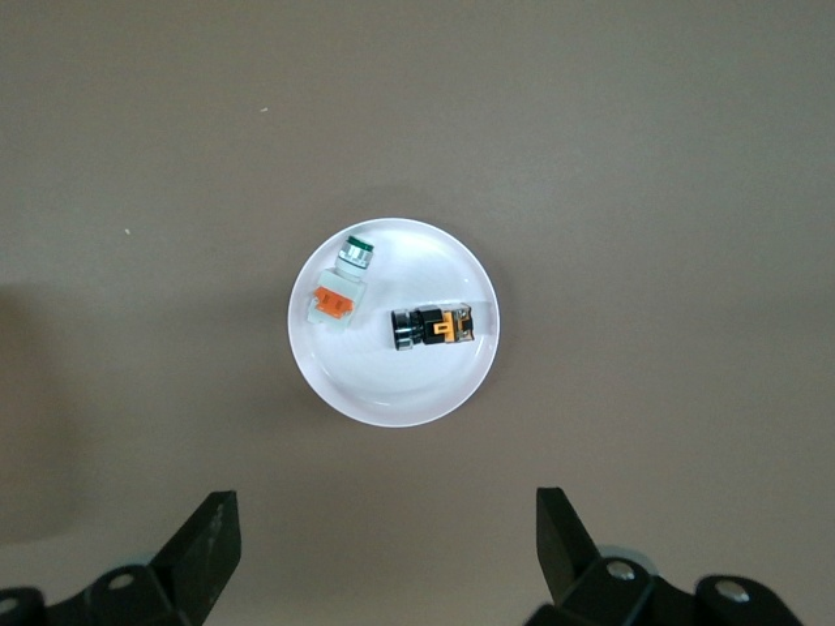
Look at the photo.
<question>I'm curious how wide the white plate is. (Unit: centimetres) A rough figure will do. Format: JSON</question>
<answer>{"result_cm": 19}</answer>
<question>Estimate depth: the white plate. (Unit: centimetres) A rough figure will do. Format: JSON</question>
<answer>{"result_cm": 47}</answer>
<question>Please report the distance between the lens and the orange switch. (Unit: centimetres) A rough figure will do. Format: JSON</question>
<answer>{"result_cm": 42}</answer>
